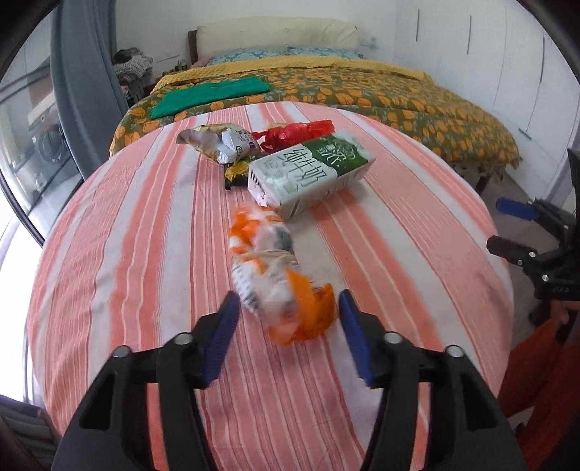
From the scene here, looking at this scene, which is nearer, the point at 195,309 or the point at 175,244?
the point at 195,309

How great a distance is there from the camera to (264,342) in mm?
127

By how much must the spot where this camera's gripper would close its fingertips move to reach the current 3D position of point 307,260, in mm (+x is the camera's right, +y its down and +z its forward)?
(13, -21, 36)

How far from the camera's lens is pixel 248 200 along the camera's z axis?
21.3 centimetres

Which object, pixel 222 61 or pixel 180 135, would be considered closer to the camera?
pixel 180 135

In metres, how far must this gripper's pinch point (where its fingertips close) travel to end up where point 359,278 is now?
0.057

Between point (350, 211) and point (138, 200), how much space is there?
0.244 meters

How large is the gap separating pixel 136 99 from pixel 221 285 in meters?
2.274

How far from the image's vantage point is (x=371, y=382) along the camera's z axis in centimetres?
6.1

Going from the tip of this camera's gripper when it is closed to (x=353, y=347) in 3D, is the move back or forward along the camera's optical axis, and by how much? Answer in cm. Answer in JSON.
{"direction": "back", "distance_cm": 4.6}

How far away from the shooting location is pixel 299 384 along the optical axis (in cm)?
11.0

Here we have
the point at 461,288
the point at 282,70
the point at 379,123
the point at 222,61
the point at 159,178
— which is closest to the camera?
the point at 461,288

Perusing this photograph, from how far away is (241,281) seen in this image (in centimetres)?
12.2

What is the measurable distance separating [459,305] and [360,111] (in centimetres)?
53.1

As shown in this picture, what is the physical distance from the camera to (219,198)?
0.217 metres

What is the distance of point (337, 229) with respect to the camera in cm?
18.7

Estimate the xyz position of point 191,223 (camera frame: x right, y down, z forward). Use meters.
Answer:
(-0.092, -0.019, 0.195)

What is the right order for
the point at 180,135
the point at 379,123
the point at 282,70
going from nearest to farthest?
the point at 180,135
the point at 379,123
the point at 282,70

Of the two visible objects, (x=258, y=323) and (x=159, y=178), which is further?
(x=159, y=178)

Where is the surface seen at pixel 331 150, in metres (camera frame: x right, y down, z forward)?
(0.038, -0.084, 0.186)

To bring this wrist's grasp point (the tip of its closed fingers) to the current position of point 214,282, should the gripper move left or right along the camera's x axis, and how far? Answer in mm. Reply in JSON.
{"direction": "left", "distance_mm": 55}

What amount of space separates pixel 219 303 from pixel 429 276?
0.534ft

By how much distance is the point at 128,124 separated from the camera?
399 millimetres

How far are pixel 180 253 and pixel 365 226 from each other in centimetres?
16.2

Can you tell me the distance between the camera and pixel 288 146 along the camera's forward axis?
247 mm

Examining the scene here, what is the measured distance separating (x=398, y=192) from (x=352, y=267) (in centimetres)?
12.3

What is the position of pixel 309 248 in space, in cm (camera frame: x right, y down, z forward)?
(1.5, 0.4, 17.4)
